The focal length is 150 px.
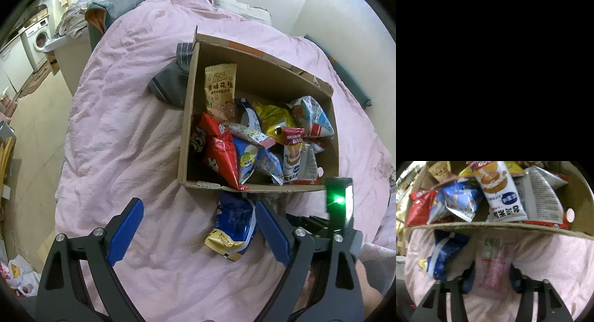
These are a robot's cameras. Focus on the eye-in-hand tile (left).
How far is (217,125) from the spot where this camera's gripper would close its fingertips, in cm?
8.1

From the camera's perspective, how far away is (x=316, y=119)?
0.196 meters

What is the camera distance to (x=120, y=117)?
25.0cm

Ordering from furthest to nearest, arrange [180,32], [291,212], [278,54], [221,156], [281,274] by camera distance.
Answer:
[278,54], [180,32], [291,212], [281,274], [221,156]

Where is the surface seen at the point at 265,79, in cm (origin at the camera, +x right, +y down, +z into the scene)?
(11.5, -13.8, 22.0)

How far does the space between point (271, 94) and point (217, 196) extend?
224 mm

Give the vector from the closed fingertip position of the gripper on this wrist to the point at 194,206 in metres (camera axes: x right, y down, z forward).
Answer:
(-0.007, 0.034, 0.085)

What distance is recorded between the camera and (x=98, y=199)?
0.181 m

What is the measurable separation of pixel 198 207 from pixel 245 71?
0.738ft

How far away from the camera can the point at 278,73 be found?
0.638 feet

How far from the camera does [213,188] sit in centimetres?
14.9

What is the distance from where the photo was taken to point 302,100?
0.594 ft

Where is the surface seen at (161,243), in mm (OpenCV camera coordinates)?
(-52, 116, 181)

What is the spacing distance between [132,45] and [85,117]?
0.238 meters

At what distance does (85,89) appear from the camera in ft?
0.731

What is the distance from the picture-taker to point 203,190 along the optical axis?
0.745ft

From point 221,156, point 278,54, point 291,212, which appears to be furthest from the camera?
point 278,54

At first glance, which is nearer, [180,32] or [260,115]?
[260,115]

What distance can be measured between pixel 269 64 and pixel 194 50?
0.368ft

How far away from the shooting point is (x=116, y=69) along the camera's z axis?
0.274 m

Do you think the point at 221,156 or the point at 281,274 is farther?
the point at 281,274

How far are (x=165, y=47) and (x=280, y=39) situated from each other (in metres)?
0.851

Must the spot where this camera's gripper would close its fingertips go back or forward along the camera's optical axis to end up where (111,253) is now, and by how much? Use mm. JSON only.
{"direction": "back", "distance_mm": 74}

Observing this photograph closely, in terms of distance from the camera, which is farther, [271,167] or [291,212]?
[291,212]

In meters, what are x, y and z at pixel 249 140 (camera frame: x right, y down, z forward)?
(0.067, -0.025, 0.196)

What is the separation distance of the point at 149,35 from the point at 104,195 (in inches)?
17.30

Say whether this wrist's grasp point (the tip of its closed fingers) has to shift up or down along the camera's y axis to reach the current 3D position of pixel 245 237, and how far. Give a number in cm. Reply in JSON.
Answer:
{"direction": "down", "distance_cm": 6.3}
